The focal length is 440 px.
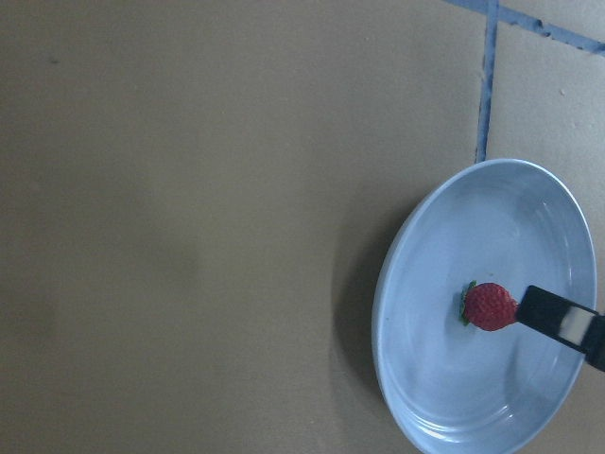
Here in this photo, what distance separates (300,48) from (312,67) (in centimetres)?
1.2

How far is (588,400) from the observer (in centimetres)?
38.4

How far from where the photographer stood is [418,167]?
11.07 inches

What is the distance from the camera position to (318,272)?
25.5cm

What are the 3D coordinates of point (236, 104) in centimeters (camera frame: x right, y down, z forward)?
(-3.4, -6.4, 22.6)

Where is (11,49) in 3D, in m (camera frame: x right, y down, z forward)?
(-0.121, -0.075, 0.182)

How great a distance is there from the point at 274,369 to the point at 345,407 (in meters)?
0.057

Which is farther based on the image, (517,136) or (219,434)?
(517,136)

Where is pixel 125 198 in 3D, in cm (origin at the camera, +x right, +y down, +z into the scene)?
(-8.3, -1.5, 20.6)

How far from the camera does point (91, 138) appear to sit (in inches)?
7.80

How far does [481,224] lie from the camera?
0.999ft

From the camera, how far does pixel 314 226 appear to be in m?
0.252

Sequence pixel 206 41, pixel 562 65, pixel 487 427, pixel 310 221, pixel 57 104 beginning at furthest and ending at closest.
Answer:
pixel 562 65 → pixel 487 427 → pixel 310 221 → pixel 206 41 → pixel 57 104

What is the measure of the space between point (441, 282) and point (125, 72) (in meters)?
0.224

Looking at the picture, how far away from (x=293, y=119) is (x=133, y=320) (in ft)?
0.434

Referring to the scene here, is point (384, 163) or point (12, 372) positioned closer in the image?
point (12, 372)

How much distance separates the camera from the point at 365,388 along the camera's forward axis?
0.908 ft

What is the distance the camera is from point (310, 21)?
9.46 inches

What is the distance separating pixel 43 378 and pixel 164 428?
0.208 ft

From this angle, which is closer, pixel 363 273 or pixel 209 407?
pixel 209 407

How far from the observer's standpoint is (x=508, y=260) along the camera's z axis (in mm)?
320

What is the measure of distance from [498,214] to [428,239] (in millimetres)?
65

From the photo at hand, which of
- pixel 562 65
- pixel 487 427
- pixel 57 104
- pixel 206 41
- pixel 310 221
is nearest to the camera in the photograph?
pixel 57 104
